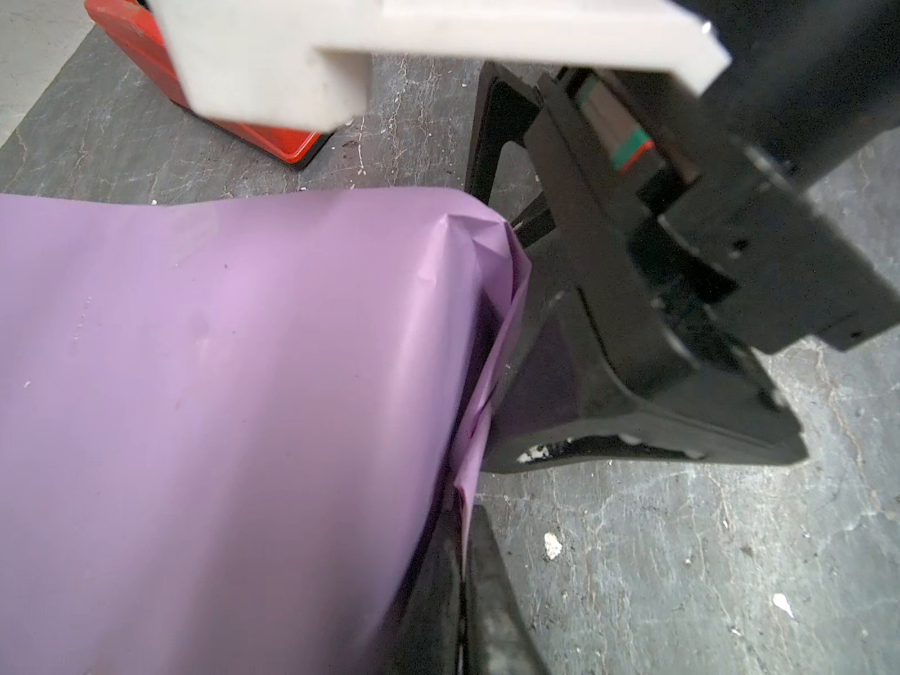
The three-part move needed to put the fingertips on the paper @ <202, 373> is 6.9 centimeters left, 3.0 centimeters up and 2.4 centimeters forward.
